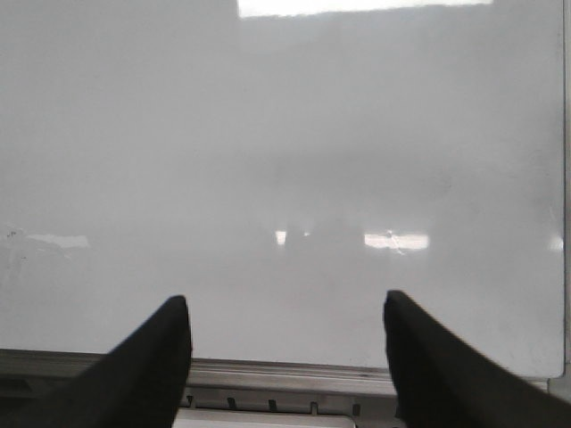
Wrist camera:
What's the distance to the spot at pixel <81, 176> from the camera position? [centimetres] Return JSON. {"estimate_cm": 32.7}
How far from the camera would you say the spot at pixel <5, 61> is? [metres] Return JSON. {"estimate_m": 0.330}
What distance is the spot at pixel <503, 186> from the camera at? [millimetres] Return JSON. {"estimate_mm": 299}
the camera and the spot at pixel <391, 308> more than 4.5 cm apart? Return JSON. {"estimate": true}
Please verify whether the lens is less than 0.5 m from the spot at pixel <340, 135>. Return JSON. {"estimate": true}
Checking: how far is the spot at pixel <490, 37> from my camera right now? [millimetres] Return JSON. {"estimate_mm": 298}
